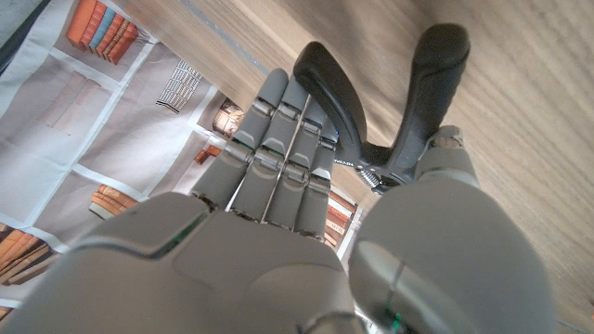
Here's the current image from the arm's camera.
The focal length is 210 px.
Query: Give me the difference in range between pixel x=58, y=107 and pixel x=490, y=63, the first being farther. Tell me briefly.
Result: Just about 36.4 cm.
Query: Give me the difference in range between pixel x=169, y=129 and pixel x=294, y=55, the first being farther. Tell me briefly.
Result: Just about 29.7 cm.
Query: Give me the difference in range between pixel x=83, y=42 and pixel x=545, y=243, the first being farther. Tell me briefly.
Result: Just about 27.5 cm.
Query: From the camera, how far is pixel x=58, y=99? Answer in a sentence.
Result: It's roughly 48.7 cm from the lens.
